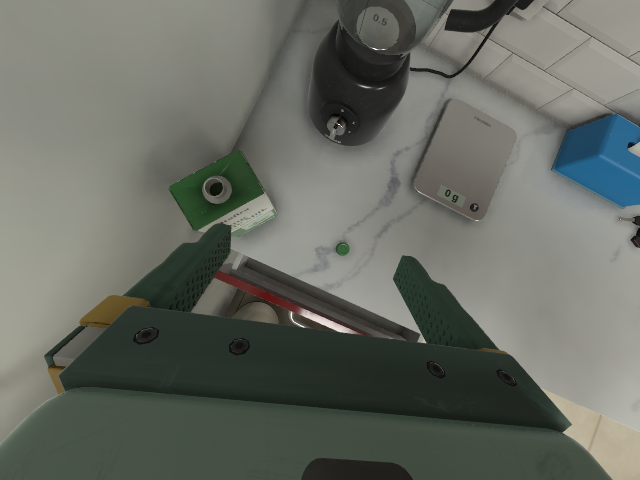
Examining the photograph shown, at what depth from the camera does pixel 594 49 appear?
0.385 meters

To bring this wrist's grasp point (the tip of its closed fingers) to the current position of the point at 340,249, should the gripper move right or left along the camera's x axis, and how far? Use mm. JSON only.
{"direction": "right", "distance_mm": 42}

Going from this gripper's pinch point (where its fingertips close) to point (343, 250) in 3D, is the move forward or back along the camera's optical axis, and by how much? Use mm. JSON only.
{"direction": "forward", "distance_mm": 308}

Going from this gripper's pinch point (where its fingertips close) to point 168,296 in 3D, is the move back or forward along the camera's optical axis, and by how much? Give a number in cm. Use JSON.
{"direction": "back", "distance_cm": 7.1}

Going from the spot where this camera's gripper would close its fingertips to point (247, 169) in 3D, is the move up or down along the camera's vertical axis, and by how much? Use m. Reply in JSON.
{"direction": "up", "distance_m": 0.091}

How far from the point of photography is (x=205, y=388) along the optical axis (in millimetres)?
45

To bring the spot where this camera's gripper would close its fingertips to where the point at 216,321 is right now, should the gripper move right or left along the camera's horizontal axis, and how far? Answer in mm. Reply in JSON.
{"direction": "left", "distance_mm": 25}

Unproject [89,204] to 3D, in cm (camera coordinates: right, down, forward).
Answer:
(-21.9, -3.4, 22.0)

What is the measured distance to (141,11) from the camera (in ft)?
0.617

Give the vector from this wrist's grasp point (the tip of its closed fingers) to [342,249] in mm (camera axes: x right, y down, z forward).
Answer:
(46, 10, 307)

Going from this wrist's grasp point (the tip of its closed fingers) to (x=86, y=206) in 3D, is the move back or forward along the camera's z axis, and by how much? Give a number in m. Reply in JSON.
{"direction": "forward", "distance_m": 0.065}

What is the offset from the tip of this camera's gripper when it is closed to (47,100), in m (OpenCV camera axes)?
(-0.184, -0.104, 0.005)

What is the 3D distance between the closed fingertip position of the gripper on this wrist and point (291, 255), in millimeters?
313

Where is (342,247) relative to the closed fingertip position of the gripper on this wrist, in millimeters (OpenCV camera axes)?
(46, 6, 307)

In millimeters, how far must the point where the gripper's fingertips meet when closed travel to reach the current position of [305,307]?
390

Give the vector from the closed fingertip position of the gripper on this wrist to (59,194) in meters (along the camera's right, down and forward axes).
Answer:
(-0.213, -0.047, 0.038)

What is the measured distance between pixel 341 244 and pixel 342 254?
20mm

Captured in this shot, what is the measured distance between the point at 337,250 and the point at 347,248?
2.1 cm

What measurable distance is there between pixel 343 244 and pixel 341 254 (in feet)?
0.067

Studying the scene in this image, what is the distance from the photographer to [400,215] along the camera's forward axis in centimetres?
48.5
